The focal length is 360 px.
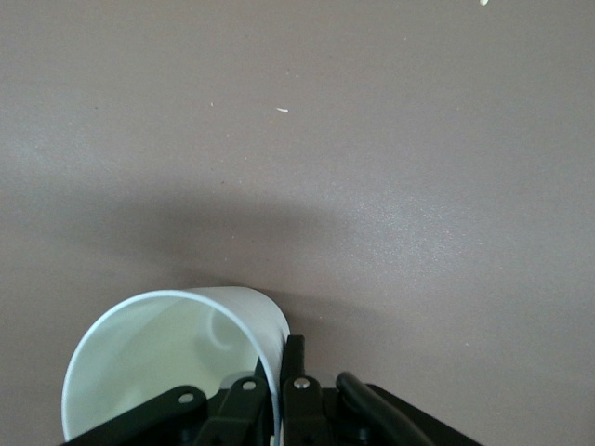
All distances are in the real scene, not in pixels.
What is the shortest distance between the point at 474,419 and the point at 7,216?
0.28 metres

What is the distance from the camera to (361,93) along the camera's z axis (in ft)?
0.64

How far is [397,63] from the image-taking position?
7.71 inches

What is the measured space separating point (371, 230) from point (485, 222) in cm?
6.3

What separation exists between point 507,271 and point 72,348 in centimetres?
24.1

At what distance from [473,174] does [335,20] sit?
11.3 cm

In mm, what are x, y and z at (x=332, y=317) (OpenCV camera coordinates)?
(18, 50, 195)

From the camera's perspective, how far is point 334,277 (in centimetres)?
19.5

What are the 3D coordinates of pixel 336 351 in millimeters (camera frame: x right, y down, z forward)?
(20, 69, 194)

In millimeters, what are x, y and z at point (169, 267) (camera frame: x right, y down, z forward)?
(-71, 23, 195)

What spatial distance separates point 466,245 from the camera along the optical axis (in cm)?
19.5

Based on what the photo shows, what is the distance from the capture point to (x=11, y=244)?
0.20 m

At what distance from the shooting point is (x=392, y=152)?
195mm

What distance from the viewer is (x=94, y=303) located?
0.641 feet

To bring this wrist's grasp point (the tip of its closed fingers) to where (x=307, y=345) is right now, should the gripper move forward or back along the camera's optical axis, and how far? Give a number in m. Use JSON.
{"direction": "forward", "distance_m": 0.031}

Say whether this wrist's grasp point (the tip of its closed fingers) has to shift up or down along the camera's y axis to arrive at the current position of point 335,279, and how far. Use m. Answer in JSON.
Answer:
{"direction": "up", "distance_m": 0.030}

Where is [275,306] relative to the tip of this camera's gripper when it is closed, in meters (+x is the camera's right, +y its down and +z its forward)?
(-0.002, -0.017, 0.027)

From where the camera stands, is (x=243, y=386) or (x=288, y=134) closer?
(x=243, y=386)

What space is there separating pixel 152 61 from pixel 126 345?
0.487 ft

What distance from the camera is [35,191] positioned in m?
0.20

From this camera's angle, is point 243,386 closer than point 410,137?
Yes

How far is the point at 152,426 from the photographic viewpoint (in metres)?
0.10

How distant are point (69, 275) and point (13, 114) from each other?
9.4cm

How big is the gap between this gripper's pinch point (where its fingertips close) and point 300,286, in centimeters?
4.2
